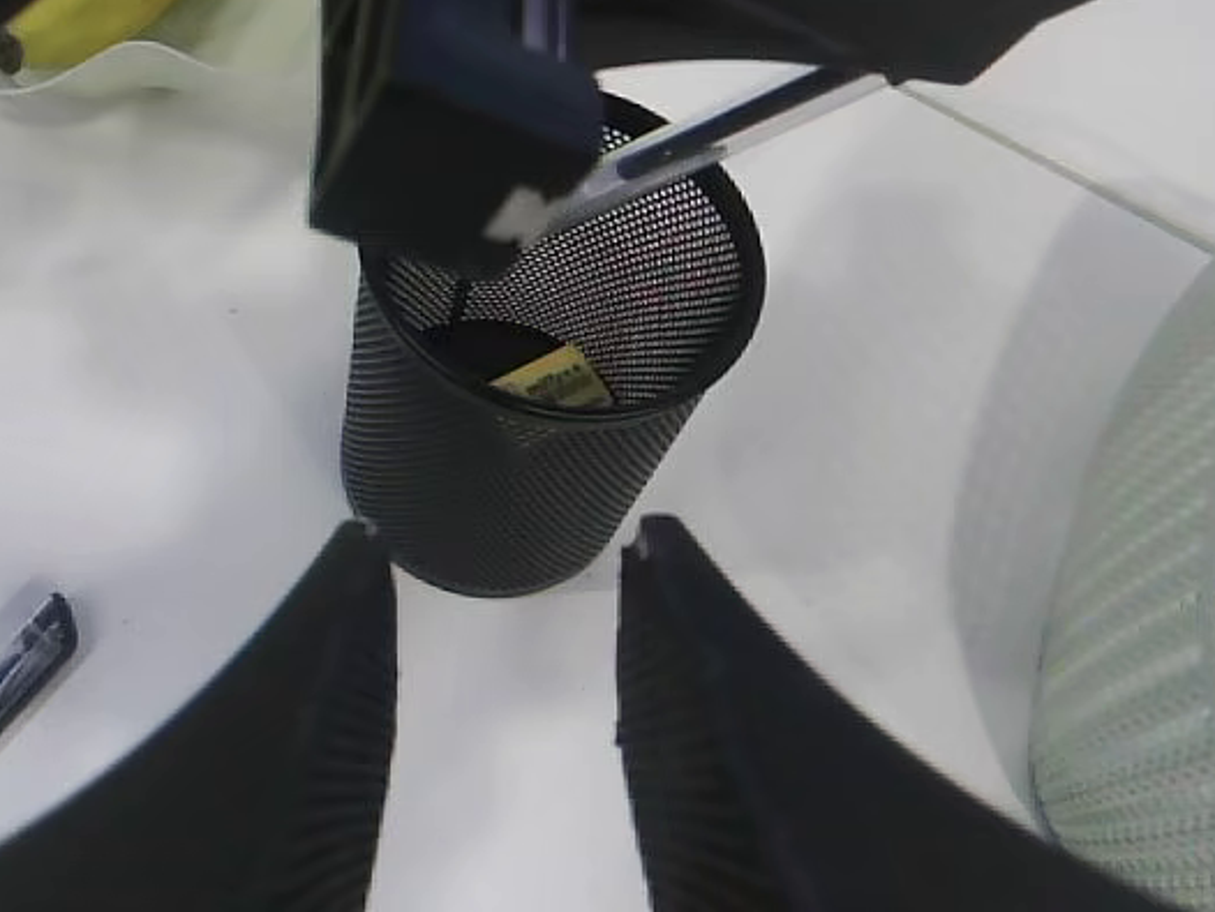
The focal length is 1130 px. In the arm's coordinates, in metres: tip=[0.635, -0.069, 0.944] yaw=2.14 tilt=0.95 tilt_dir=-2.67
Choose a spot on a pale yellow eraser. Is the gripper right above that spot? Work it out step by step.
Pale yellow eraser: at (553, 377)
Going straight down, the gripper lands at: (398, 771)
Error right in the picture ≈ 0.037 m
Error up in the picture ≈ 0.099 m
Picture right, in the arm's axes = (cos(yaw), sin(yaw)) = (cos(2.14), sin(2.14)) = (-0.539, 0.842)
Picture up, in the arm's axes = (-sin(yaw), cos(yaw)) = (-0.842, -0.539)
Move = error right · picture right + error up · picture up = 0.037 · (-0.539, 0.842) + 0.099 · (-0.842, -0.539) = (-0.103, -0.022) m
Goal = tip + move = (0.635, -0.069) + (-0.103, -0.022) = (0.532, -0.091) m
Distance to move = √((-0.103)² + (-0.022)²) = 0.105 m
Lined up (within 0.02 m)? 0.105 ≥ 0.02, so no
